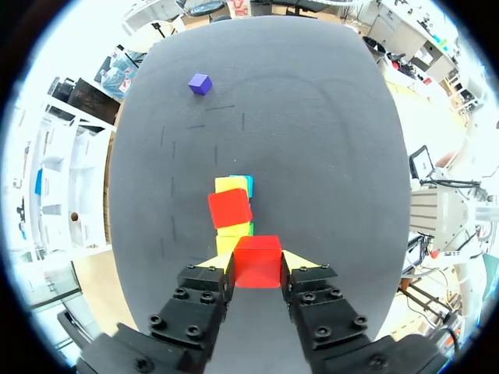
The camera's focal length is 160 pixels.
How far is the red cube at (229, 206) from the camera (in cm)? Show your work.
Real span: about 2.8 cm
Edges: (226, 191), (233, 224)
Span in pixels = sqrt((233 - 226)^2 + (224 - 191)^2) = 34 px
Distance = focal length * real span / span in pixels = 160 * 2.8 / 34 = 13.2 cm
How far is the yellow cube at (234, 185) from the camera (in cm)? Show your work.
Real span: about 3.3 cm
Edges: (215, 185), (247, 185)
Span in pixels = 247 - 215 = 32 px
Distance = focal length * real span / span in pixels = 160 * 3.3 / 32 = 16.5 cm
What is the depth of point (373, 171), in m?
0.238
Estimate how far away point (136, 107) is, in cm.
28.4
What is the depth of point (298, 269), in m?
0.079
